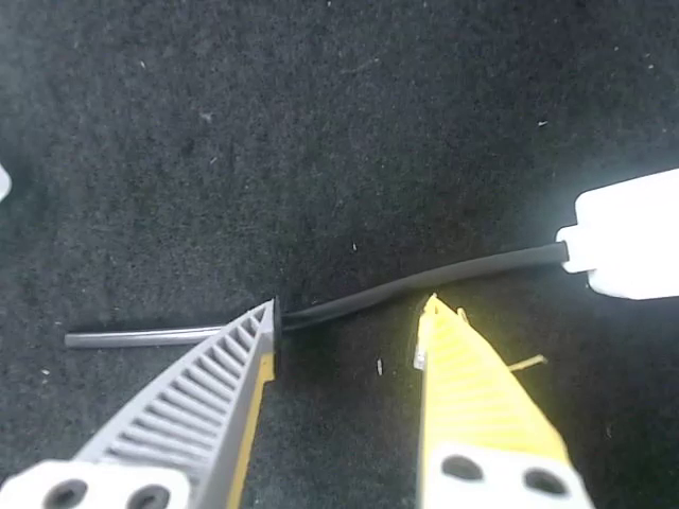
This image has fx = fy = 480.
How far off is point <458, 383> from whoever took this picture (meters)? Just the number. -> 0.091
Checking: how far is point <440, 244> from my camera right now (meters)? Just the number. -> 0.134
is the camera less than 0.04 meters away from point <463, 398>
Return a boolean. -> false
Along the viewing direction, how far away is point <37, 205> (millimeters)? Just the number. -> 135
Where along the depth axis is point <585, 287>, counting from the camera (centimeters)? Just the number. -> 13.3
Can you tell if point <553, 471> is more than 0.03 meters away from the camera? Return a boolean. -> true
